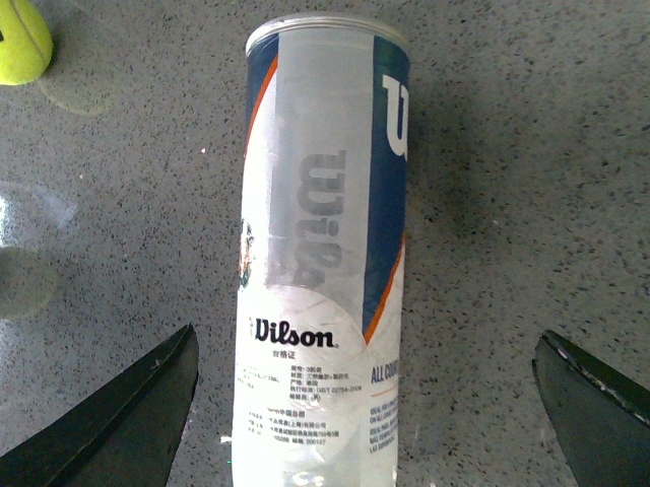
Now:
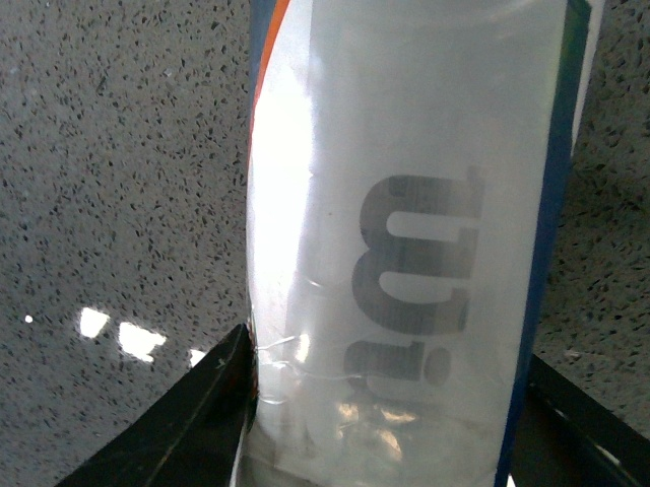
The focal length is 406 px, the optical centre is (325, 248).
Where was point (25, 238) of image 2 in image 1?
[126, 268]
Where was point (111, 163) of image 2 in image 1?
[174, 210]
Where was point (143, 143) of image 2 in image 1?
[192, 193]
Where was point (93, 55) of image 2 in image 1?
[160, 150]
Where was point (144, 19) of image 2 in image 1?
[187, 125]
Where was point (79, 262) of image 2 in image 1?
[159, 275]
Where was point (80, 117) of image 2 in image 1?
[155, 186]
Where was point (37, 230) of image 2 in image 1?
[132, 261]
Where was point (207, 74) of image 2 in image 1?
[225, 147]
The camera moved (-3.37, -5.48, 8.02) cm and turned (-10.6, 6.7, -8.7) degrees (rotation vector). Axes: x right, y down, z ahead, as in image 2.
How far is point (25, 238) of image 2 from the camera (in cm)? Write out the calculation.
In image 1: (126, 268)
Lens distortion: small
Corrected for the turn = (126, 268) rotated by (10.6, -6.7, 8.7) degrees = (65, 155)
Shift in y = 155 − 238 = -83 px
Pixels from centre = 155 − 248 = -93 px
Depth = (focal length × move down − pixels from centre × move ahead) ÷ shift = (406 × (-5.48) − (-93) × 8.02) ÷ (-83) = (-2224.88 − (-745.86)) ÷ (-83) = -1479.02 ÷ (-83) = 17.8 cm
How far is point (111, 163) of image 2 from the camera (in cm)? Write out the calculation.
In image 1: (174, 210)
Lens distortion: small
Corrected for the turn = (174, 210) rotated by (10.6, -6.7, 8.7) degrees = (124, 99)
Shift in y = 99 − 163 = -64 px
Pixels from centre = 99 − 248 = -149 px
Depth = (focal length × move down − pixels from centre × move ahead) ÷ shift = (406 × (-5.48) − (-149) × 8.02) ÷ (-64) = (-2224.88 − (-1194.98)) ÷ (-64) = -1029.9 ÷ (-64) = 16.1 cm
